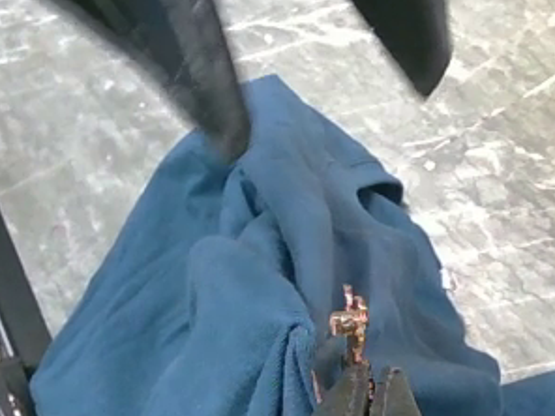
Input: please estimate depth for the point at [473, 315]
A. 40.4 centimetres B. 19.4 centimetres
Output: A. 40.4 centimetres
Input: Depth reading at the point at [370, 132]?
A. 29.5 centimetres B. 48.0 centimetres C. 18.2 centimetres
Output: B. 48.0 centimetres
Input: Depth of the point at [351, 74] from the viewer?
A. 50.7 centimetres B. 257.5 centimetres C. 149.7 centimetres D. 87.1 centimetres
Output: A. 50.7 centimetres
